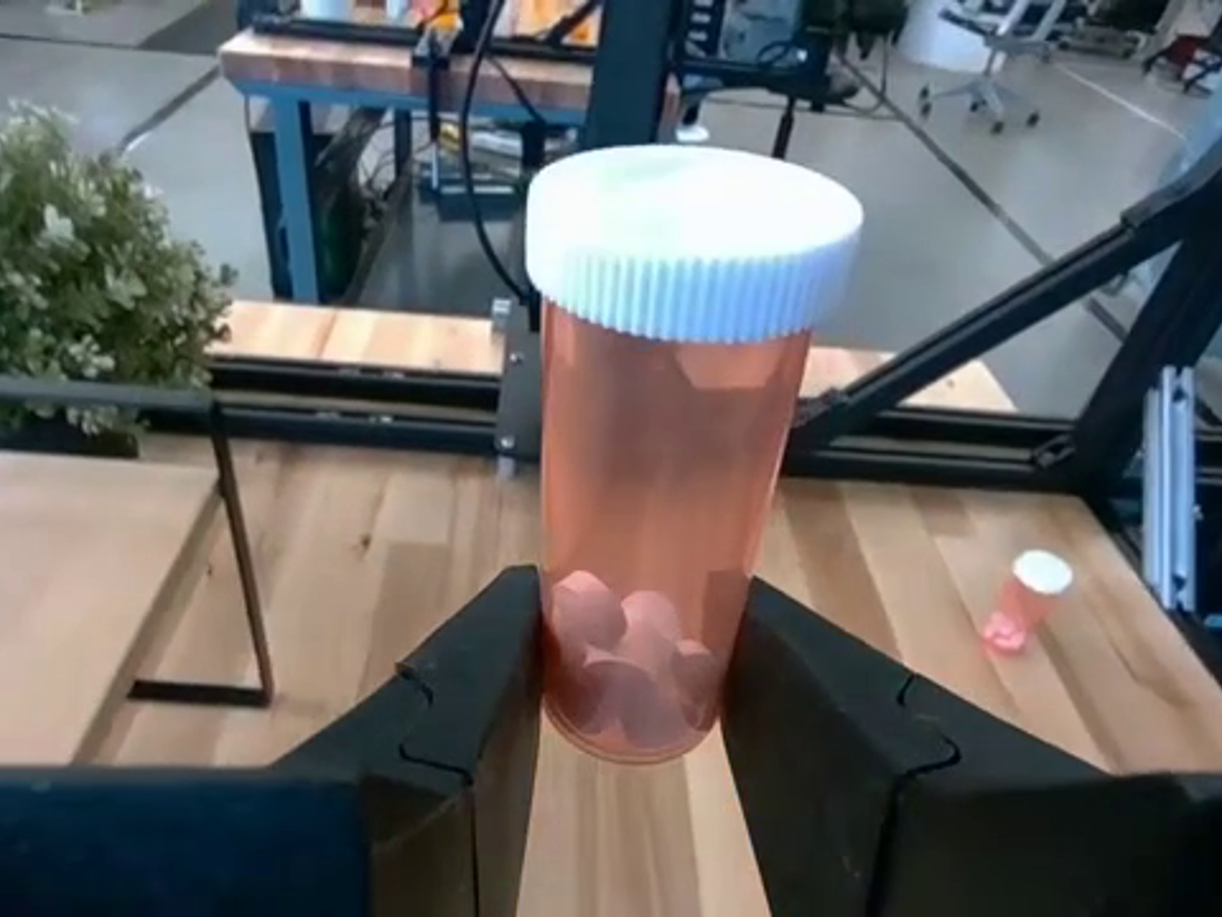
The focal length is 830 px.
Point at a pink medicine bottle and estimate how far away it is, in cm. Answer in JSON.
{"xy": [693, 240], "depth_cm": 6.4}
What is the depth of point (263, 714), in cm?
40.6
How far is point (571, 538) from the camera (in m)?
0.084
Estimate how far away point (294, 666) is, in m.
0.430
